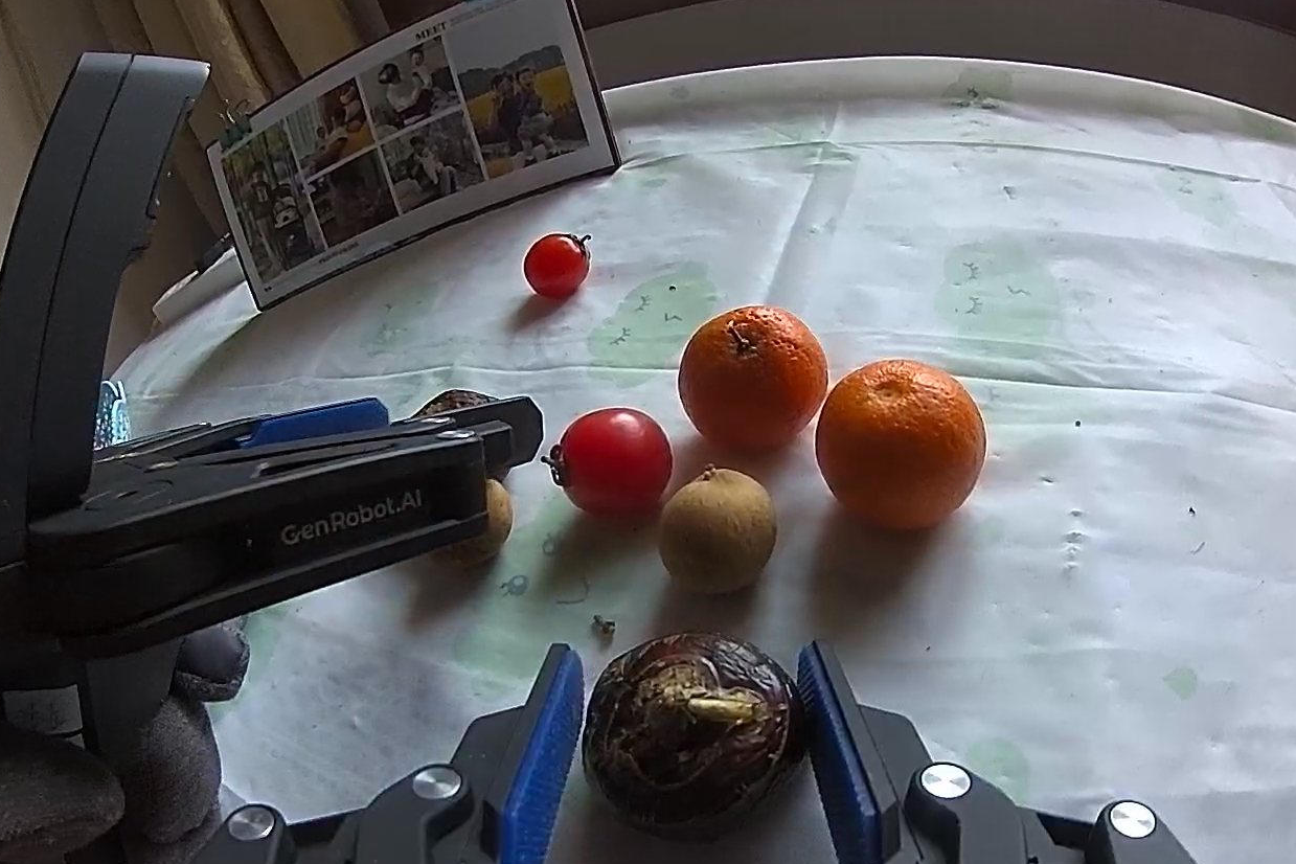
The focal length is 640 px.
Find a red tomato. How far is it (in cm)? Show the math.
Position in the image: (611, 459)
Opposite edges: (546, 461), (673, 461)
Size in pixels = 673 - 546 = 127 px
Real size ≈ 3.2 cm
Depth = focal length · real size / size in pixels = 640 · 3.2 / 127 = 16.1 cm
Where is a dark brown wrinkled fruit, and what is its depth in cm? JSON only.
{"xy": [692, 719], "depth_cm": 9.9}
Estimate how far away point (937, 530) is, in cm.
14.2
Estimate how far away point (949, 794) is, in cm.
7.0
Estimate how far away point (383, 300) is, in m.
0.32
